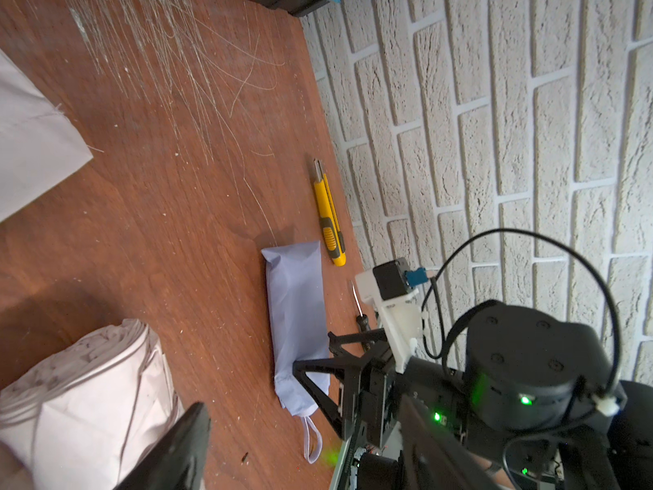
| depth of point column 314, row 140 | 42 centimeters |
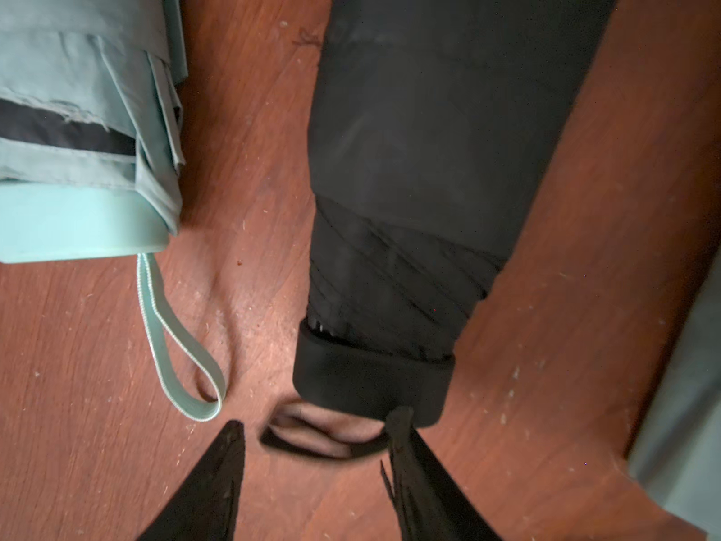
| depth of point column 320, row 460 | 14 centimeters |
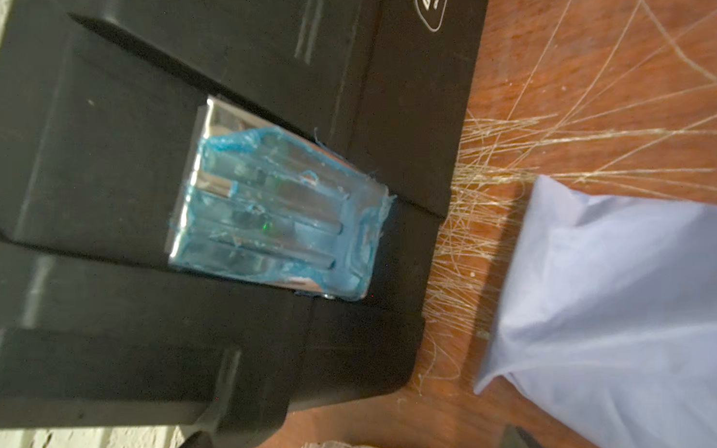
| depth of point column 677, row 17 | 14 centimeters |
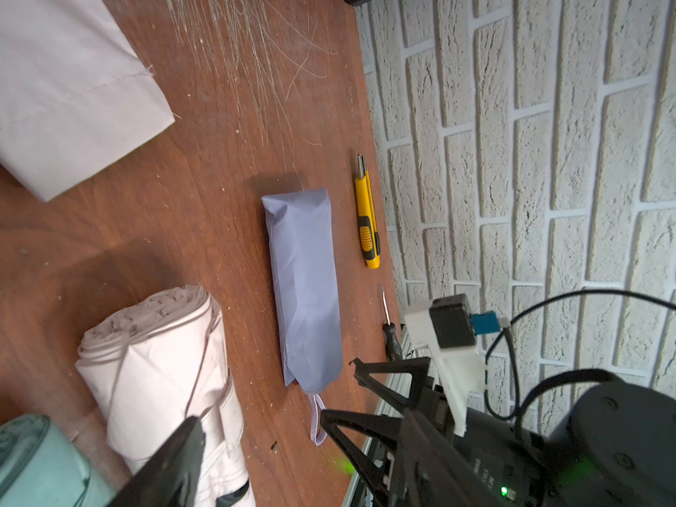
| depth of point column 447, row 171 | 50 centimeters |
